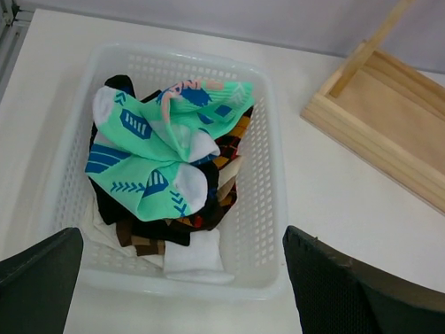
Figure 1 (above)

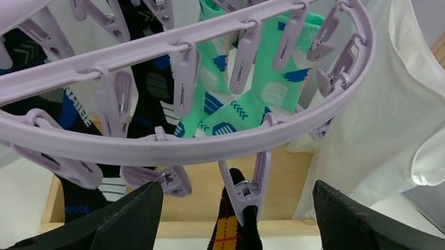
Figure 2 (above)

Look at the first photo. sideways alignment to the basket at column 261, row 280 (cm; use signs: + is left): -9.0
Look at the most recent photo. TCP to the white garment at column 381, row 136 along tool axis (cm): 16.7
